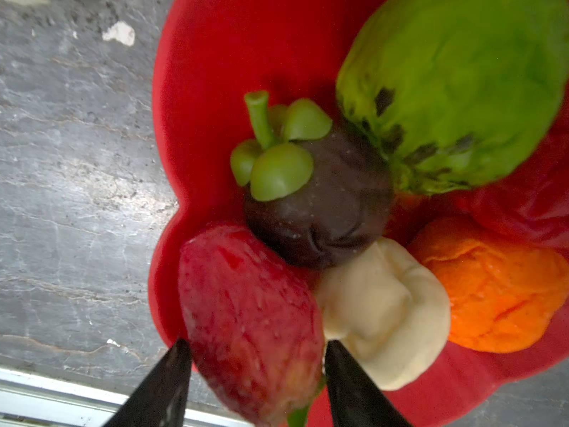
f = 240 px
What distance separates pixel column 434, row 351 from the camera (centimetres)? Its depth is about 10.7 centimetres.
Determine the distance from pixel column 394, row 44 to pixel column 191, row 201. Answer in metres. ~0.077 metres
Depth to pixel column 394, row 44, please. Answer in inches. I'd estimate 2.9 inches.
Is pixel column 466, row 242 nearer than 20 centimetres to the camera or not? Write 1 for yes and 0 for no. 1
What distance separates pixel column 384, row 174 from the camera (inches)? 3.8 inches or so.
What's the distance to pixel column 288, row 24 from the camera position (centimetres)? It's roughly 8.8 centimetres from the lens.
